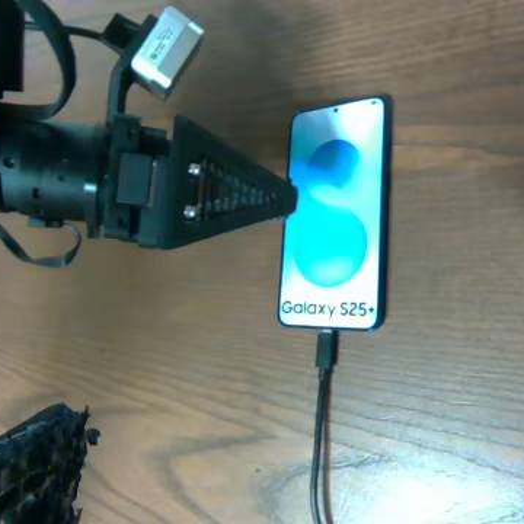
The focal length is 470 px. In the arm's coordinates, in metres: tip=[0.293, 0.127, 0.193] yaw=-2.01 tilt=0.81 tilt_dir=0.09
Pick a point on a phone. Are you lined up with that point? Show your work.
Phone: pixel (335, 249)
Where the gripper would land if lowered straight down: (469, 400)
Offset right in the picture ≈ -0.077 m
Offset up in the picture ≈ 0.095 m
Picture right, in the arm's axes = (cos(yaw), sin(yaw)) = (cos(-2.01), sin(-2.01)) = (-0.425, -0.905)
Picture up, in the arm's axes = (-sin(yaw), cos(yaw)) = (0.905, -0.425)
Move = offset right * picture right + offset up * picture up = -0.077 * (-0.425, -0.905) + 0.095 * (0.905, -0.425) = (0.119, 0.029) m
Target = tip + move = (0.293, 0.127) + (0.119, 0.029) = (0.412, 0.156) m
Length of the move = sqrt(0.119^2 + 0.029^2) = 0.122 m
Lined up (within 0.02 m)? 0.122 >= 0.02, so no
